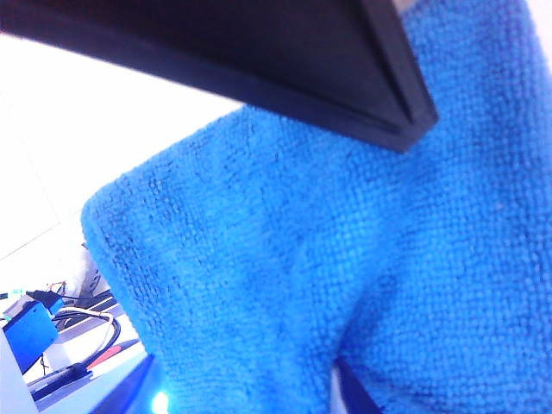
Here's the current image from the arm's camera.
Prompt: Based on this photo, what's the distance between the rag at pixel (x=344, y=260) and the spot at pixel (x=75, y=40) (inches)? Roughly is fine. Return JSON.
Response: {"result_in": 3}

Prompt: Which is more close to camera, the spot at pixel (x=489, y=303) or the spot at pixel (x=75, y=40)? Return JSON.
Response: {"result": "spot at pixel (x=75, y=40)"}

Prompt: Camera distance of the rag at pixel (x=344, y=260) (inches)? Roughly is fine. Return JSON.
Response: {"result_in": 4}

